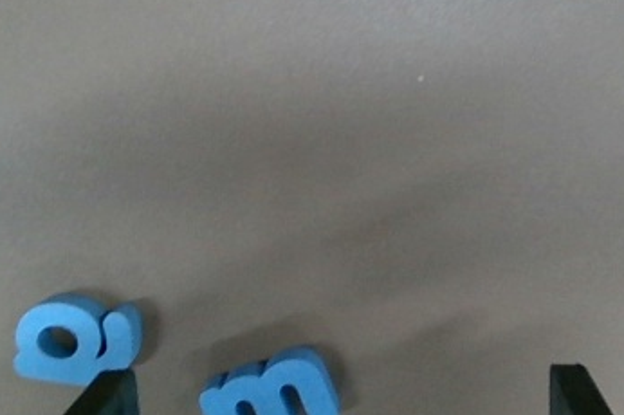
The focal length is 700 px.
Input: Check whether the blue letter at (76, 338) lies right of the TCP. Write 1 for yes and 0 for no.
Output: 0
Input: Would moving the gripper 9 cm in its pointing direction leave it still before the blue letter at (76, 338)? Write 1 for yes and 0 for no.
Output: 0
